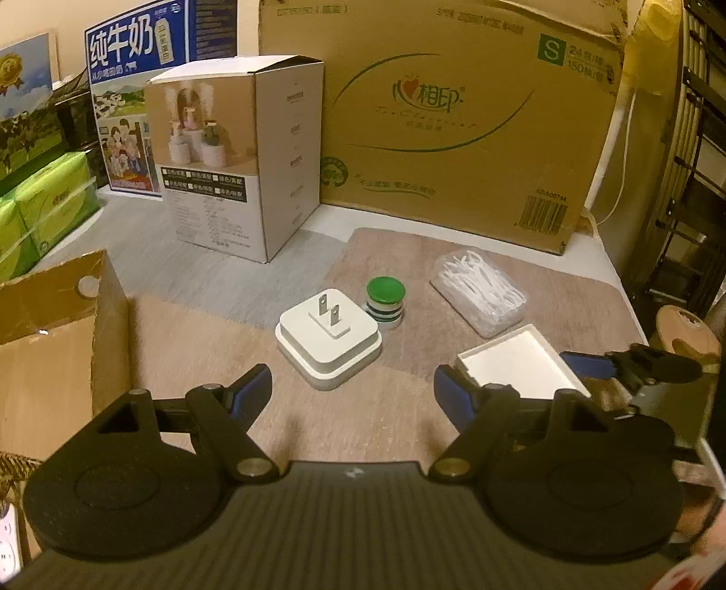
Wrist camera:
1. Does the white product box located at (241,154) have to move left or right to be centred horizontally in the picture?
Right
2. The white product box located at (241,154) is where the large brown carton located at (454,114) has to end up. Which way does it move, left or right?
Left
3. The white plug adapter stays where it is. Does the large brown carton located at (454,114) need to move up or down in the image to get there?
Down
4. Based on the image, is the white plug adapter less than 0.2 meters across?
Yep
